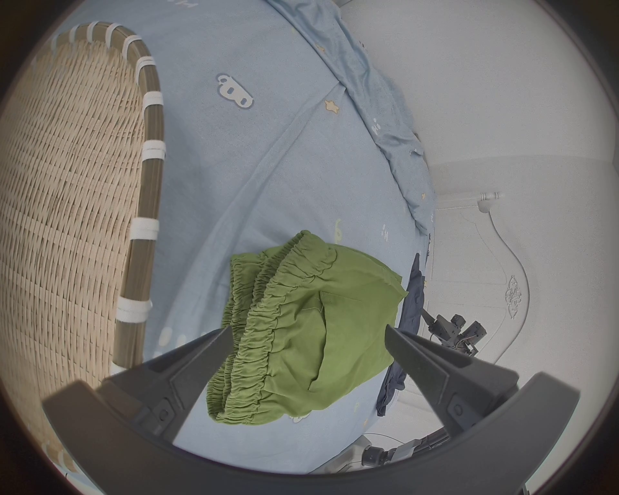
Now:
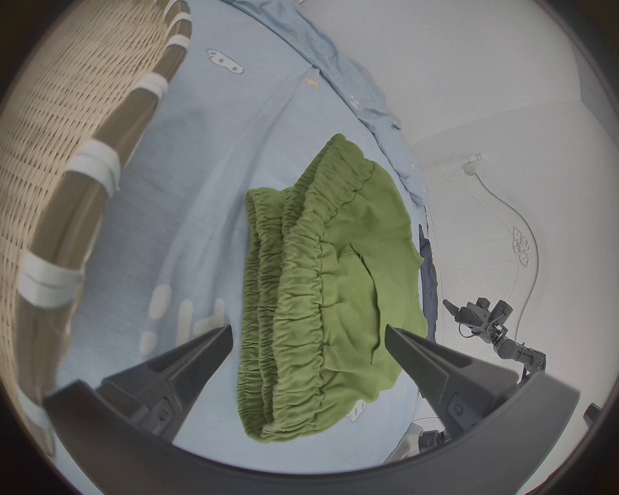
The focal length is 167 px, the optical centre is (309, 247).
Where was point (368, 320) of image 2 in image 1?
[313, 360]
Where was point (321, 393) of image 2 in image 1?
[258, 403]
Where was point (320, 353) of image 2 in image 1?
[262, 380]
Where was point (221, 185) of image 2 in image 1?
[211, 252]
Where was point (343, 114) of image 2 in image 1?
[358, 142]
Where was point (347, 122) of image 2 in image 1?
[360, 153]
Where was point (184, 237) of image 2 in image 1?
[181, 295]
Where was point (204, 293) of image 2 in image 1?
[194, 331]
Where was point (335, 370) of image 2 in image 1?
[271, 391]
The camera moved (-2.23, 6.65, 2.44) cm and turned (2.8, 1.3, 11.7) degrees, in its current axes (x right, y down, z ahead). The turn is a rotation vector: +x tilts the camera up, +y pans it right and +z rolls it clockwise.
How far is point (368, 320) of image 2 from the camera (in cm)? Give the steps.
Same point in image 1: (313, 360)
Lens distortion: too large to triangulate
Depth: about 12.0 cm
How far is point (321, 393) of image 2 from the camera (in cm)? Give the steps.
Same point in image 1: (258, 403)
Lens distortion: too large to triangulate
Depth: about 7.5 cm
